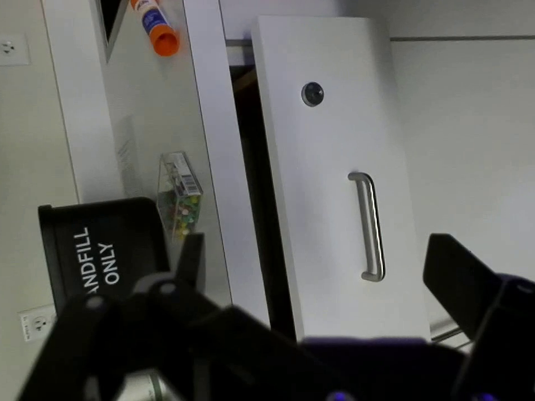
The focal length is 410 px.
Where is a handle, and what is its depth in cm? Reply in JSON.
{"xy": [360, 177], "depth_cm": 41.3}
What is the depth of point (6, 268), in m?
0.87
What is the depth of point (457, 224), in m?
0.60
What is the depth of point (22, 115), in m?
0.89
